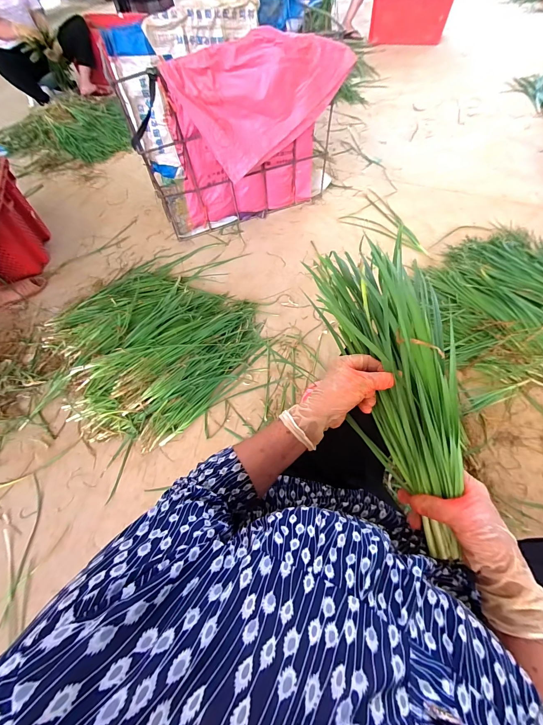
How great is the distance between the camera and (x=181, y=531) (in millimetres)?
251

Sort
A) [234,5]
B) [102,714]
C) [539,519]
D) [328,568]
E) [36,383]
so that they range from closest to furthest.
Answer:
1. [102,714]
2. [328,568]
3. [539,519]
4. [36,383]
5. [234,5]

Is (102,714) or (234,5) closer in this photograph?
(102,714)

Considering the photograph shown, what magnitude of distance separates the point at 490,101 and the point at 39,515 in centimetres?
313.4

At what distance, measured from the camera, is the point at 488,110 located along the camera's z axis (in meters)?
1.808

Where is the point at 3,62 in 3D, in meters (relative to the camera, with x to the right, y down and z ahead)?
(-1.601, -1.781, 1.672)

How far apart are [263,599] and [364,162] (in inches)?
78.42

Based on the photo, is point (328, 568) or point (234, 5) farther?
point (234, 5)

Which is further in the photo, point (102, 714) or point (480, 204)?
point (480, 204)

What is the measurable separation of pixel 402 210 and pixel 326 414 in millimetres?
1426

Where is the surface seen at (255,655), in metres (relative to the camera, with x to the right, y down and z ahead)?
(-0.010, 0.163, 0.157)

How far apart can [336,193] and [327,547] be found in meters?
1.620

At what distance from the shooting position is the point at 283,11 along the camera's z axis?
1.232m

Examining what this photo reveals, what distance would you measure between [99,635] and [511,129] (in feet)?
8.469

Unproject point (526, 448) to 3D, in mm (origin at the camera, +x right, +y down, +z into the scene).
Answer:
(743, 254, 853)

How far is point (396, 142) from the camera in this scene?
5.605ft

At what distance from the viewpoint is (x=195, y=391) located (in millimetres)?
937

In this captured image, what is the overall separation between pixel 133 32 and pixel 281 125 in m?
0.681

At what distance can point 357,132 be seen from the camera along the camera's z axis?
1790 millimetres

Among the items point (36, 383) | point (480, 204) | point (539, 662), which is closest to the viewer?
point (539, 662)

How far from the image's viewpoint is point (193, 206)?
123.9 centimetres

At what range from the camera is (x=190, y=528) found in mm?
260

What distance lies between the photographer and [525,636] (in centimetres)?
28.8
